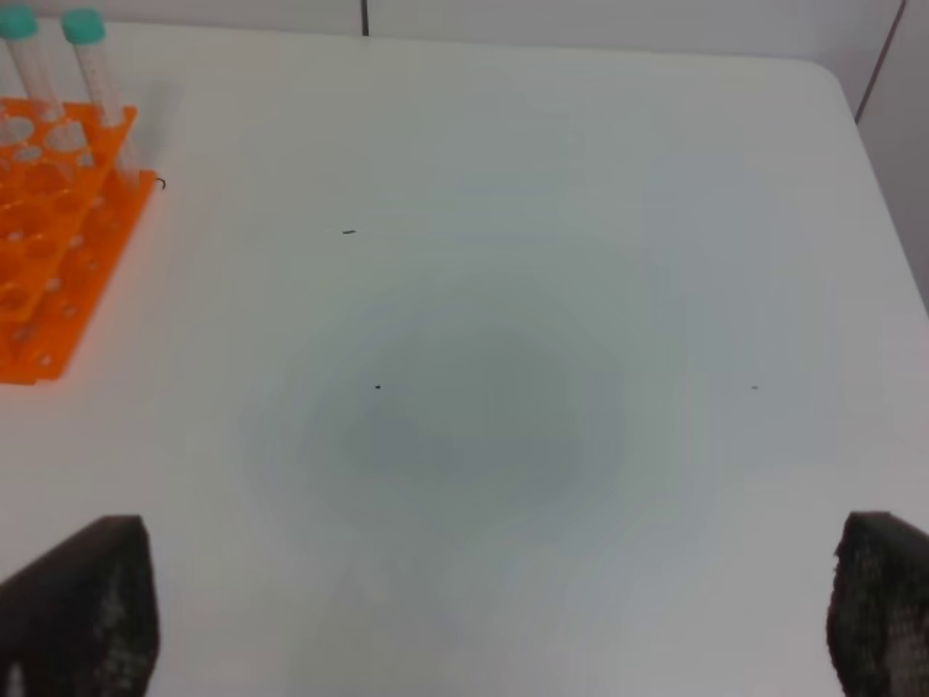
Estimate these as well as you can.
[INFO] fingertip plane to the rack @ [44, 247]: 34.9 cm
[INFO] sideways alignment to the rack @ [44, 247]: left: 22.1 cm
